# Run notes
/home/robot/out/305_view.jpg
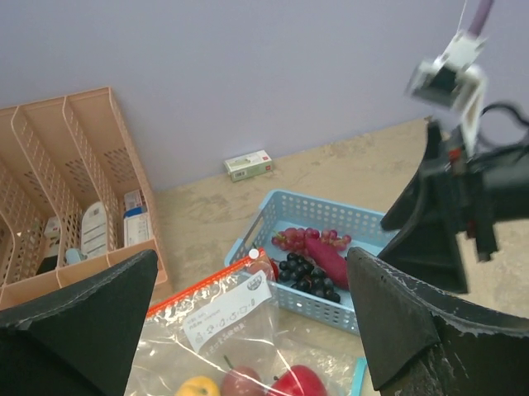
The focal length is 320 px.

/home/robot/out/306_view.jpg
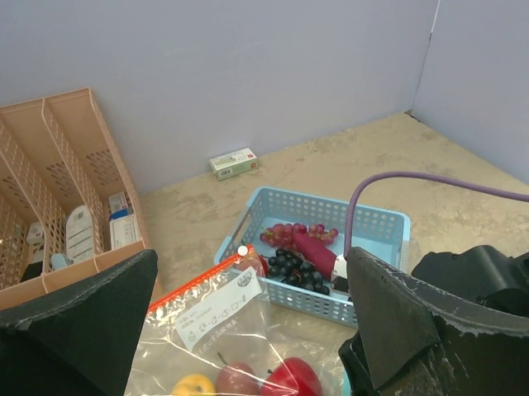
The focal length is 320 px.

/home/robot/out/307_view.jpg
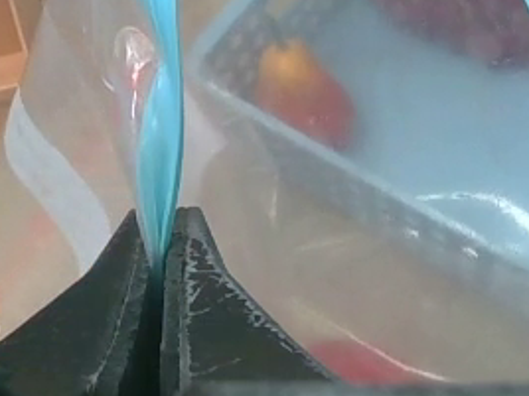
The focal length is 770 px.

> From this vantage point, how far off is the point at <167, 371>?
Around 7.9 cm.
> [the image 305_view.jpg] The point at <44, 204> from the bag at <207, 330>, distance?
Around 53.0 cm.
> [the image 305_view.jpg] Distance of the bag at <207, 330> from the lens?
Around 44.0 cm.
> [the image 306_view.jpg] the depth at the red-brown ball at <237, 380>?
Around 41.3 cm.
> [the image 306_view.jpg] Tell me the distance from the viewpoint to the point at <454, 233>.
Around 64.1 cm.
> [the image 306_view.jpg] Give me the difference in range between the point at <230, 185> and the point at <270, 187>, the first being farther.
Around 14.8 cm.
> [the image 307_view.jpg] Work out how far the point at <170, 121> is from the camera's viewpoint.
Around 8.6 cm.
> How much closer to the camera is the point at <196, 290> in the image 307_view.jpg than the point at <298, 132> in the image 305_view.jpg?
76.1 cm.
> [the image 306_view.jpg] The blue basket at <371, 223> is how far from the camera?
Around 61.1 cm.
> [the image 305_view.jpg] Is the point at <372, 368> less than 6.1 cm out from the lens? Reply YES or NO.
NO.
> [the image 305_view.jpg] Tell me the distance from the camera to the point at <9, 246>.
Around 65.6 cm.
